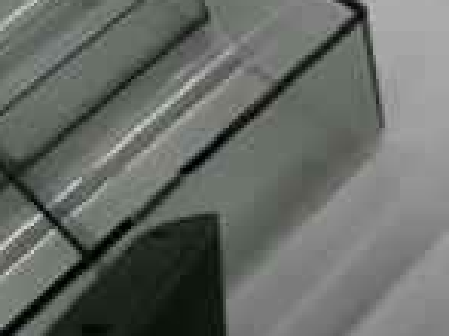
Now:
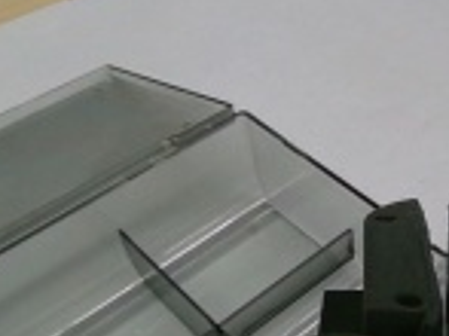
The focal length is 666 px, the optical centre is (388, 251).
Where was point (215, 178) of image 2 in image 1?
out of view
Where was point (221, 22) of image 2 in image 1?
out of view
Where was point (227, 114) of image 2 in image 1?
out of view
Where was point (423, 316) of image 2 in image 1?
on the gripper
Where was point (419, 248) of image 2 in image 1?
on the gripper
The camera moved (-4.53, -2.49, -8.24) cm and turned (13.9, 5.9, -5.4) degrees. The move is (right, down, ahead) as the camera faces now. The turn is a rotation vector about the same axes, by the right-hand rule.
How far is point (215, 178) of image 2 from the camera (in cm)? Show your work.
In image 1: out of view, so can't triangulate
Depth ≈ 26.4 cm
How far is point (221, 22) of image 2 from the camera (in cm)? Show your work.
In image 1: out of view, so can't triangulate
Depth ≈ 37.1 cm
